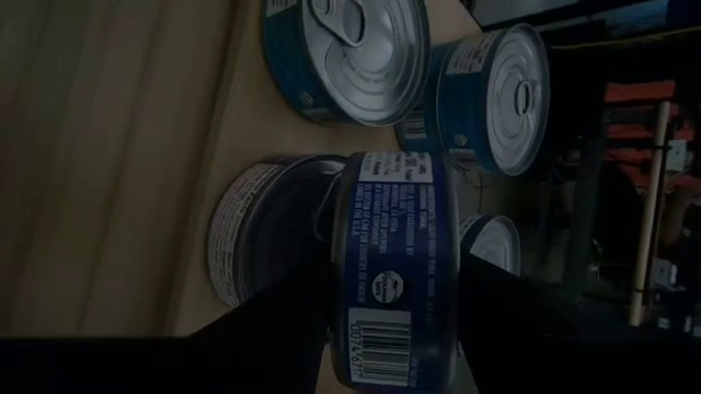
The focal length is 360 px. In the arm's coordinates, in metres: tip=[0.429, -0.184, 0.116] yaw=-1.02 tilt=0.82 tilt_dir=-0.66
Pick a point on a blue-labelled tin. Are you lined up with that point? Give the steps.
Blue-labelled tin: pixel (391, 236)
Where the gripper would land if it went straight down: (299, 237)
Error right in the picture ≈ -0.014 m, after correcting for the viewing angle (in raw pixels, the point is right of the landing spot)
Error up in the picture ≈ 0.011 m
Picture right, in the arm's axes = (cos(yaw), sin(yaw)) = (cos(-1.02), sin(-1.02)) = (0.523, -0.852)
Picture up, in the arm's axes = (-sin(yaw), cos(yaw)) = (0.852, 0.523)
Move = error right × picture right + error up × picture up = -0.014 × (0.523, -0.852) + 0.011 × (0.852, 0.523) = (0.002, 0.018) m
Target = tip + move = (0.429, -0.184) + (0.002, 0.018) = (0.431, -0.166) m
Length of the move = √(0.002² + 0.018²) = 0.018 m
Lined up (within 0.02 m)? 0.018 < 0.02, so yes
